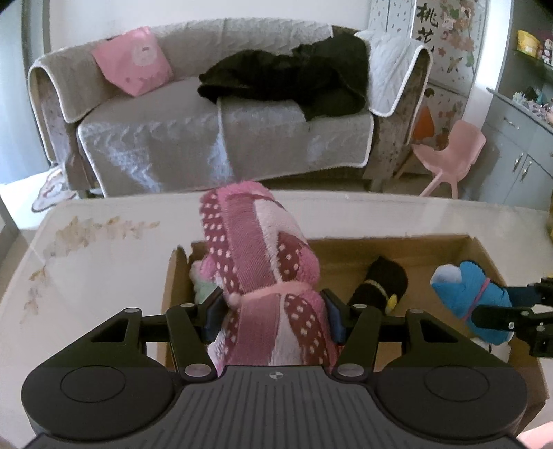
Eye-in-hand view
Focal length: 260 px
line length the open cardboard box at (397, 249) to the pink chair at (449, 155):
47.7 inches
farther of point (488, 211) and the white table at (104, 269):
Point (488, 211)
distance point (488, 211) to the white table at (104, 269):
24.3 inches
point (218, 168) ↔ the grey sofa at (207, 131) distance:
6.1 inches
nearest to cam (the pink chair at (449, 155)|point (53, 250)):
Point (53, 250)
point (85, 258) / point (94, 64) distance:
42.4 inches
the grey sofa at (207, 131) depth from viewpoint:
32.8 inches
